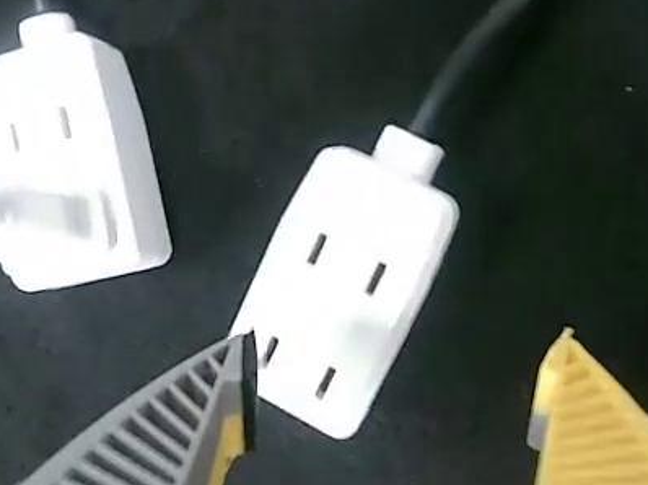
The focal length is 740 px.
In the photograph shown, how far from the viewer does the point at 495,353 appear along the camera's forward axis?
0.151 metres

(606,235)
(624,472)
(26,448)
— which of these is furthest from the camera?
(26,448)

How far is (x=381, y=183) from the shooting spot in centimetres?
12.6

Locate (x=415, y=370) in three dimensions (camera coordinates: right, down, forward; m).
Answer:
(0.019, 0.026, 0.154)

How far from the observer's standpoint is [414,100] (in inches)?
6.03

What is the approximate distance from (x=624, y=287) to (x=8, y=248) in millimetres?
117

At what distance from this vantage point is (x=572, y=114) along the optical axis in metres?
0.148

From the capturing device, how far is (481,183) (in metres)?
0.151

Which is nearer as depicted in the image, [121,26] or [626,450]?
[626,450]

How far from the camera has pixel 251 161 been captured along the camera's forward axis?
0.522ft

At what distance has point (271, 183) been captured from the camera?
0.158m

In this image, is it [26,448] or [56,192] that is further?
[26,448]

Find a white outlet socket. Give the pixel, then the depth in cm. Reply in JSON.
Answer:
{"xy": [345, 288], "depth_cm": 12.7}

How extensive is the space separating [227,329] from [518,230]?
0.211ft

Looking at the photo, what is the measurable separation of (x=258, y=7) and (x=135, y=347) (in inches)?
3.12

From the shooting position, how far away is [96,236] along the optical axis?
0.464 ft

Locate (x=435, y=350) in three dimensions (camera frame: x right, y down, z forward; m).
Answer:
(0.023, 0.022, 0.153)

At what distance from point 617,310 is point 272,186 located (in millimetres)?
73
